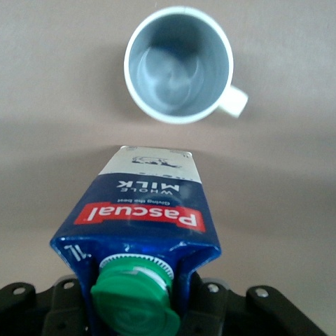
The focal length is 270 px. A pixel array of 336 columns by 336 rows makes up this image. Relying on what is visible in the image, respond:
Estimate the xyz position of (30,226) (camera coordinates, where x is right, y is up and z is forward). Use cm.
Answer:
(-17.4, -7.5, 33.5)

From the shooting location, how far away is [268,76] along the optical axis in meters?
0.295

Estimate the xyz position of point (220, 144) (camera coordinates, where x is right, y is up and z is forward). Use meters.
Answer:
(0.060, 0.027, 0.313)

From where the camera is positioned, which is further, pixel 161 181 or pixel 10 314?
pixel 161 181

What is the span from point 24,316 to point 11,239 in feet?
0.918

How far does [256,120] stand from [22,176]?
279mm

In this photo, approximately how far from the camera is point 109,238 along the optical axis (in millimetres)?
107

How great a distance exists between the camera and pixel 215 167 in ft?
1.052

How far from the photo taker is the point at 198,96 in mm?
280

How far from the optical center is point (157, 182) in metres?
0.162

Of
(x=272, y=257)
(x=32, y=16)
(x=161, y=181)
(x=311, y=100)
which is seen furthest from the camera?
(x=272, y=257)

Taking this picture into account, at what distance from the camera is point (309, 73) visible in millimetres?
296

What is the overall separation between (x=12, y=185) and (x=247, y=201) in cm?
28.5

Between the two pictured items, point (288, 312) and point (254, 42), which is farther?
point (254, 42)

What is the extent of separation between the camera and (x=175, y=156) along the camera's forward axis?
0.757ft

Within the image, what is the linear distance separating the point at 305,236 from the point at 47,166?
333 mm

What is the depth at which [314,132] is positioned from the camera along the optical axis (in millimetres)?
314
